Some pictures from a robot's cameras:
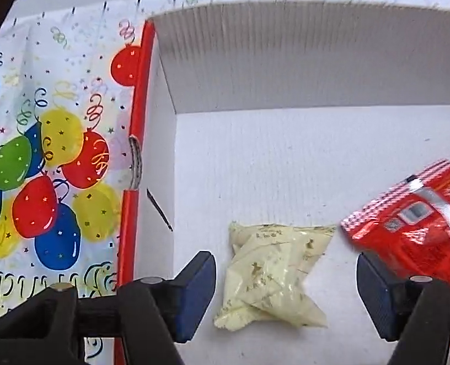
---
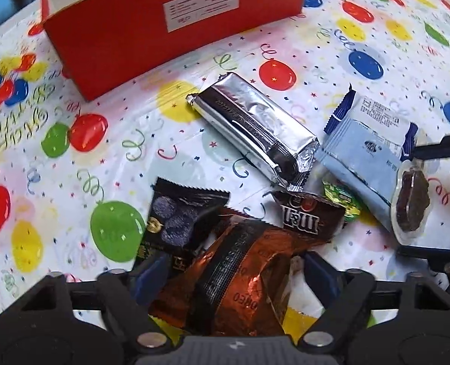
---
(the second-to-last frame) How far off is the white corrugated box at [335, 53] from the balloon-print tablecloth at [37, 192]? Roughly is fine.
26 cm
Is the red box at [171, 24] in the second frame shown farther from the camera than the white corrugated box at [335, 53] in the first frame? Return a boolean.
False
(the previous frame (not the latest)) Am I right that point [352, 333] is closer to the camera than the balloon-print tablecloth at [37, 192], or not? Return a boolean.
True
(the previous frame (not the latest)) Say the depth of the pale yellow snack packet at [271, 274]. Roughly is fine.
23 cm
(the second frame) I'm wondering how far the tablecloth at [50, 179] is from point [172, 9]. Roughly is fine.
19 cm
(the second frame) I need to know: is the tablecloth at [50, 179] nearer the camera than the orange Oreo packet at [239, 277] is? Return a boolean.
False
